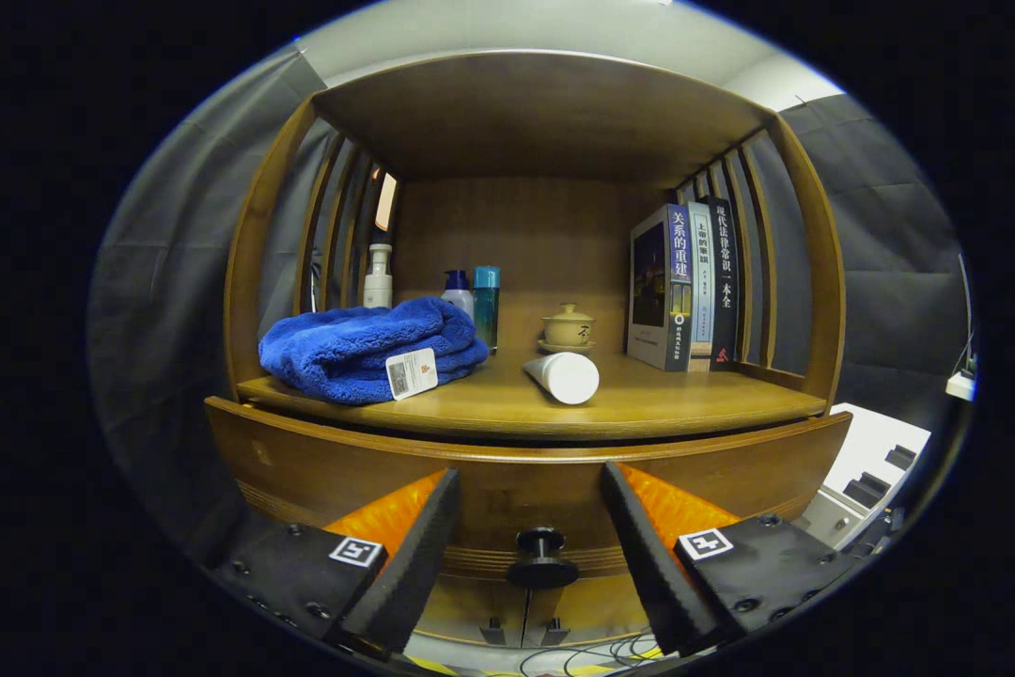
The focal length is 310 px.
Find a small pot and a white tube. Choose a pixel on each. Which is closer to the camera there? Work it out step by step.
Small pot: pixel (570, 325), depth: about 44.7 cm
White tube: pixel (566, 372), depth: about 22.4 cm
Depths: 22.4 < 44.7
Closer: white tube
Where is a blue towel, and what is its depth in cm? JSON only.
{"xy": [328, 349], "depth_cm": 15.5}
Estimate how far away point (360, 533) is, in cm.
7.6
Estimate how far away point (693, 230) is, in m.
0.34
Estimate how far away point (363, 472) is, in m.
0.14
